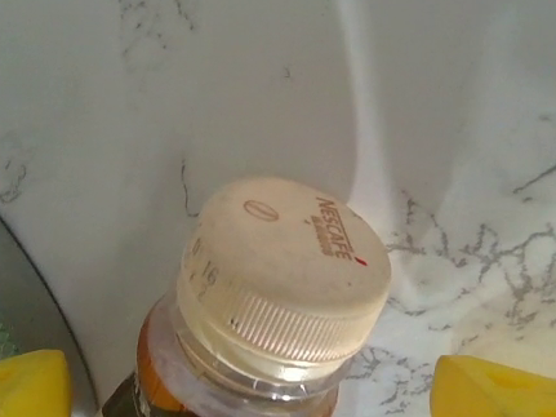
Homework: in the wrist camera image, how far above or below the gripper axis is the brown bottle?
0.8 inches up relative to the gripper axis.
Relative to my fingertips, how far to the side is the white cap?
0.2 inches to the right, approximately.
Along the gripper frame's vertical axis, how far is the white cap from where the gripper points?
That's 1.2 inches up, gripper frame.
